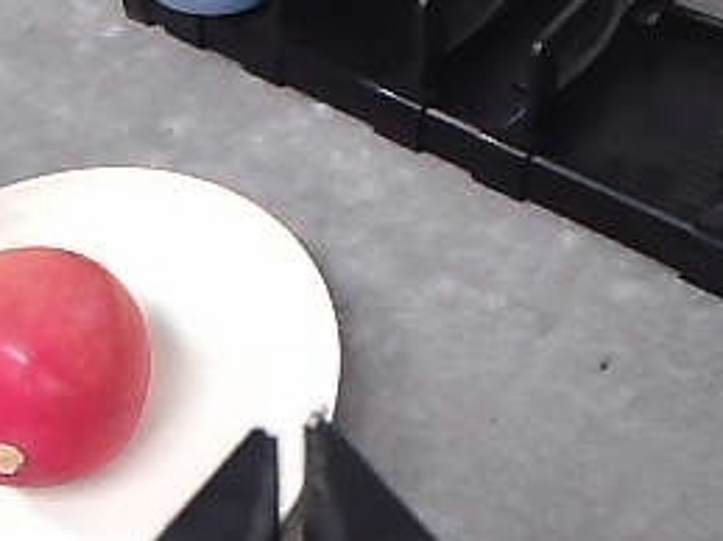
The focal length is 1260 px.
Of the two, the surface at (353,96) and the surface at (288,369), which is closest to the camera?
the surface at (288,369)
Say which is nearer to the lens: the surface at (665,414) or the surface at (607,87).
the surface at (665,414)
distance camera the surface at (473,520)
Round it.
42cm
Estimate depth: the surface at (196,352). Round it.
47cm
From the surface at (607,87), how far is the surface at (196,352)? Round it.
20cm
